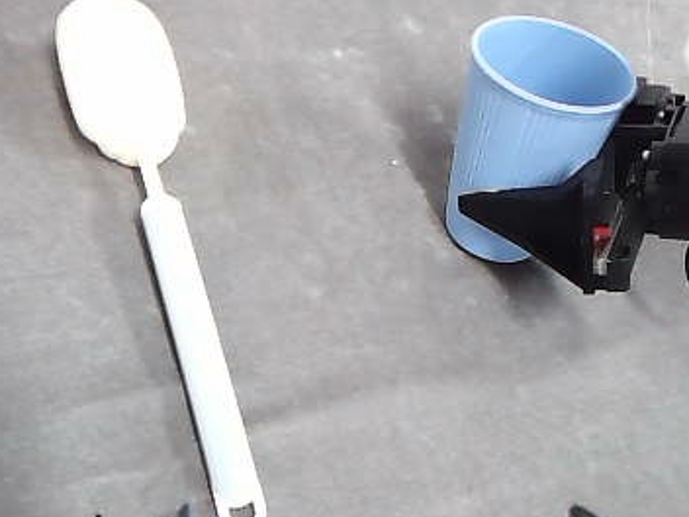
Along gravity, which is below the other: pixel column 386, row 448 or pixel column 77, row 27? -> pixel column 386, row 448
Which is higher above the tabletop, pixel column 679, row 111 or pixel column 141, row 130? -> pixel column 679, row 111
